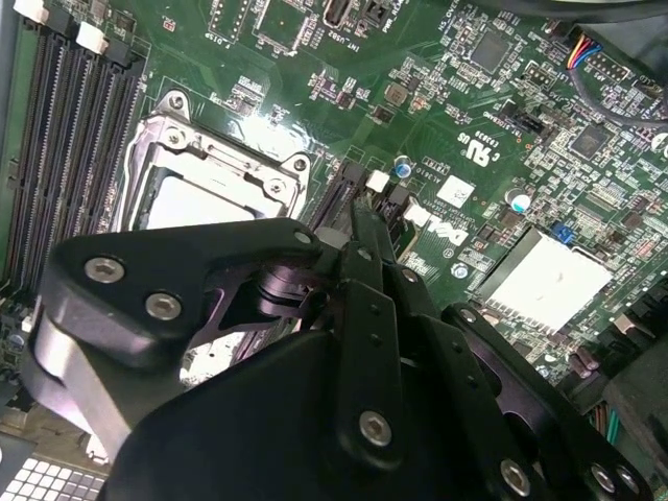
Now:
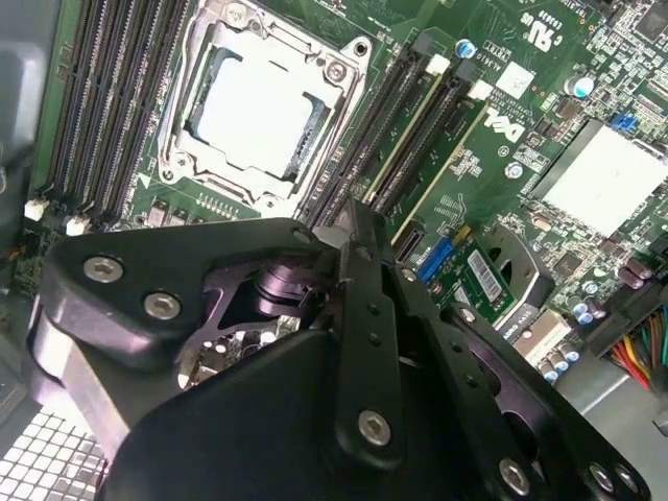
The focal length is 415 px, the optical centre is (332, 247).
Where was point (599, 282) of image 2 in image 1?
[551, 366]
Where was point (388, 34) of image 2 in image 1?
[327, 151]
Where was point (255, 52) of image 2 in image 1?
[194, 171]
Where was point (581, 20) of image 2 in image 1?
[518, 139]
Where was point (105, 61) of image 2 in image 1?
[51, 174]
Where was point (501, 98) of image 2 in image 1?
[443, 207]
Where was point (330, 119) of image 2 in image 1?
hidden
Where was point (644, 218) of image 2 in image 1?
[591, 312]
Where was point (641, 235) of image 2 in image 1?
[589, 326]
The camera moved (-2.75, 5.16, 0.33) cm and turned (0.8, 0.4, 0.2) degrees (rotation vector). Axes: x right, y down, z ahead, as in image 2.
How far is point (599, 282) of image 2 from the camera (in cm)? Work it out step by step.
Same point in image 1: (551, 366)
Lens distortion: small
Corrected for the turn = (551, 366) rotated by (-0.8, -0.4, -0.2) degrees = (549, 371)
Shift in y = 371 - 282 = 89 px
Pixels from centre = 371 - 247 = 124 px
Depth = (focal length * move down - pixels from centre * move ahead) / shift = (415 * 5.16 - 124 * 0.33) / 89 = (2141.4 - 40.92) / 89 = 2100.48 / 89 = 23.6 cm
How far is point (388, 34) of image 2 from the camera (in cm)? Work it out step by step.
Same point in image 1: (327, 151)
Lens distortion: small
Corrected for the turn = (327, 151) rotated by (-0.8, -0.4, -0.2) degrees = (324, 157)
Shift in y = 157 - 34 = 123 px
Pixels from centre = 157 - 247 = -90 px
Depth = (focal length * move down - pixels from centre * move ahead) / shift = (415 * 5.16 - (-90) * 0.33) / 123 = (2141.4 - (-29.7)) / 123 = 2171.1 / 123 = 17.7 cm
